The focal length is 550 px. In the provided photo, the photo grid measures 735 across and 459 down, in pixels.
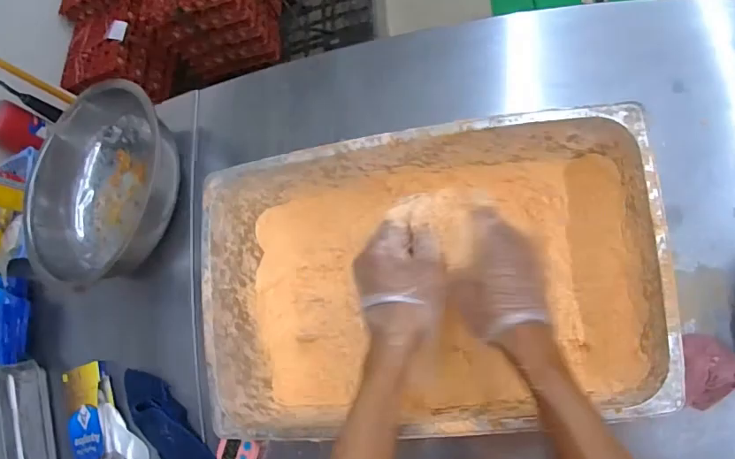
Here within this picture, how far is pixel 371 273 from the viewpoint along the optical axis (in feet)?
1.591

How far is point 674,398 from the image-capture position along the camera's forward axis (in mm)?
456

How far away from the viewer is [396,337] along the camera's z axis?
44.8cm

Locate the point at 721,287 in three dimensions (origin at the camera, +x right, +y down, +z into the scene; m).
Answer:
(0.447, 0.065, 0.582)

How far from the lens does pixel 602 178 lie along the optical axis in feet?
2.110

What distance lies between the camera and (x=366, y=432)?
417 millimetres

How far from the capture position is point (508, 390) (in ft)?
1.942

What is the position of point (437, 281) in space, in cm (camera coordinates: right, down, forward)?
(6.3, 4.6, 48.3)

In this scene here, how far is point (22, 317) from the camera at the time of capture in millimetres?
927

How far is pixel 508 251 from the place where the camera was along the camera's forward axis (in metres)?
0.476

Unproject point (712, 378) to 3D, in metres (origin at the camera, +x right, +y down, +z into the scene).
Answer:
(0.407, 0.172, 0.534)

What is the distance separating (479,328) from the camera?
0.453 metres

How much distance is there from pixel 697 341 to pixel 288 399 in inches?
21.25

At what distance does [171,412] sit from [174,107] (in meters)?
0.519
